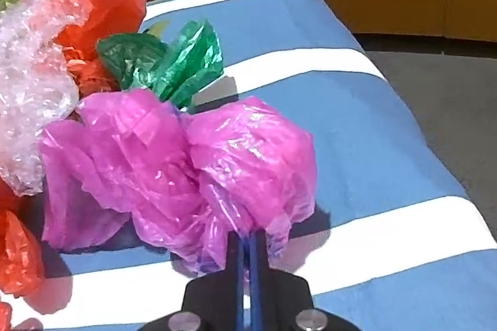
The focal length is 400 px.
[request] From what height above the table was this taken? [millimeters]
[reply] approximately 148 mm
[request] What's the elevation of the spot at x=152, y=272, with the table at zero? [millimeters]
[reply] approximately 0 mm
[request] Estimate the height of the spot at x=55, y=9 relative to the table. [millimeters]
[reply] approximately 96 mm
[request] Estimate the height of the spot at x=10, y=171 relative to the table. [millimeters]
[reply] approximately 52 mm
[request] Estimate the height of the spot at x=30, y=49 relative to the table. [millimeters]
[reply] approximately 87 mm
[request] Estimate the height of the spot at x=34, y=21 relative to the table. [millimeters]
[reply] approximately 95 mm
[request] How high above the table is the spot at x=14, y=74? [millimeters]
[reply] approximately 81 mm
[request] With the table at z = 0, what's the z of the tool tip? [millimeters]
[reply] approximately 32 mm
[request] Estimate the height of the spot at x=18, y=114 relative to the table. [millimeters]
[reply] approximately 69 mm
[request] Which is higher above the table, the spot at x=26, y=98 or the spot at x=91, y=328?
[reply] the spot at x=26, y=98
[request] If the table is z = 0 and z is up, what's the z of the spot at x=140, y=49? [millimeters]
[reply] approximately 48 mm
